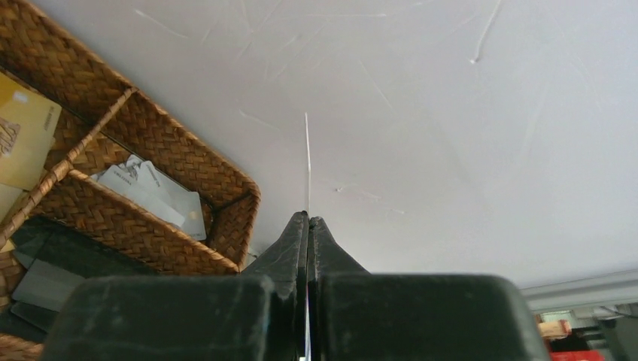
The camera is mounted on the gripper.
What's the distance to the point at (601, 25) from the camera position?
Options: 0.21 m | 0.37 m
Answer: 0.21 m
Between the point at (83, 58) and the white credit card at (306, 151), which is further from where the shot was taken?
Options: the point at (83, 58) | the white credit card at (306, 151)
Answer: the white credit card at (306, 151)
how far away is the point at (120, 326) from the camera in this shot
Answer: 0.03 m
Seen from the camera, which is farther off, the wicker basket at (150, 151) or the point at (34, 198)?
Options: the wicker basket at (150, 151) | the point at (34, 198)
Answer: the wicker basket at (150, 151)
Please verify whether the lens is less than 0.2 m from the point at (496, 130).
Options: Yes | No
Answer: No
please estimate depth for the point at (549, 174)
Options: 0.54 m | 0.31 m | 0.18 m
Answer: 0.31 m
